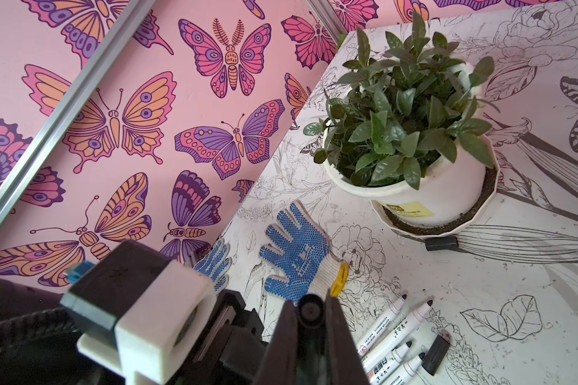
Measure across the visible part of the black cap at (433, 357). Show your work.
True size: about 3.5 cm
Endpoints: (426, 370), (445, 339)
Apparent size = sqrt((445 - 426)^2 + (370 - 339)^2) = 36 px
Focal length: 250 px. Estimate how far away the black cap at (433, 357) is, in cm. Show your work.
Distance = focal length * true size / apparent size = 250 * 3.5 / 36 = 24.3 cm
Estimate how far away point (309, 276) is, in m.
0.405
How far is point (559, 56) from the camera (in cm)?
31.1
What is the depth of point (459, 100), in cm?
19.4
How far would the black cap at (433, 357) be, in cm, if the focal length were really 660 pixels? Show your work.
Distance = focal length * true size / apparent size = 660 * 3.5 / 36 = 64.2 cm
